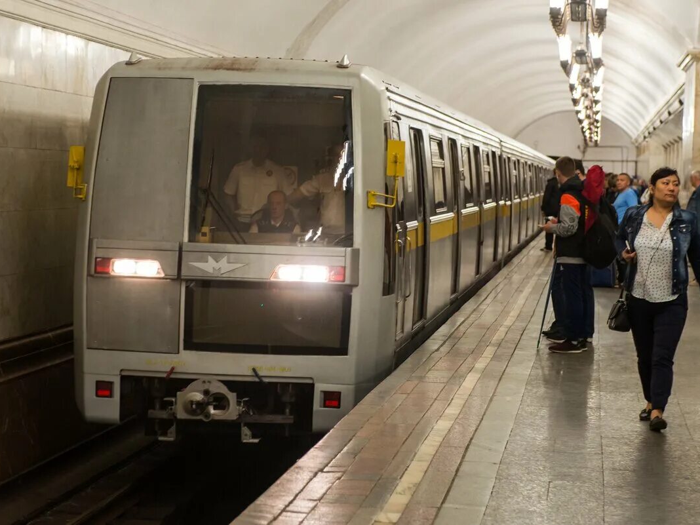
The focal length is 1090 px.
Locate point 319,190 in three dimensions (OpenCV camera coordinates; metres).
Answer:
(-0.20, -0.48, 7.27)

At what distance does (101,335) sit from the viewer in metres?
7.20

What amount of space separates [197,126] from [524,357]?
394 centimetres

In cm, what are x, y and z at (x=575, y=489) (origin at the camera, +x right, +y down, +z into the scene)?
(112, 113, 542)

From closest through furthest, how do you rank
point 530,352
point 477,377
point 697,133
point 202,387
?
point 202,387
point 477,377
point 530,352
point 697,133

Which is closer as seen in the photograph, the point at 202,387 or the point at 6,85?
the point at 202,387

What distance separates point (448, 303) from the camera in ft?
40.1

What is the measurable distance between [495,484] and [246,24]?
10.5 meters

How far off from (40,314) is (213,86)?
3.34 m

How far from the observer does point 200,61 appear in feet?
24.5

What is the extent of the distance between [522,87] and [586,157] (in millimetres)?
21288

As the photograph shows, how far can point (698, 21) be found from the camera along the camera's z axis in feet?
62.3

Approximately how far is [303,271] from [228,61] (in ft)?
5.18

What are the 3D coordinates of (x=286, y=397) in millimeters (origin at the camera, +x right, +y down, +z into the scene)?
(-418, 891, 7202)

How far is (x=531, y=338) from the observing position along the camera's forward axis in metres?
10.9

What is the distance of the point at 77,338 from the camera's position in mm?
7282

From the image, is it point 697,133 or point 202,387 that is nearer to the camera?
point 202,387

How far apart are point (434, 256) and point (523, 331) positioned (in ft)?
4.99

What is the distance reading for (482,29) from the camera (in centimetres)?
2468

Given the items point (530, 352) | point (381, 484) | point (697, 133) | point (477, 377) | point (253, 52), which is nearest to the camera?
point (381, 484)

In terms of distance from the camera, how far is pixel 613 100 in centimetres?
4364

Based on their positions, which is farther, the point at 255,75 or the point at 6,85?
the point at 6,85

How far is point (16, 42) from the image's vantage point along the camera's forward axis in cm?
914
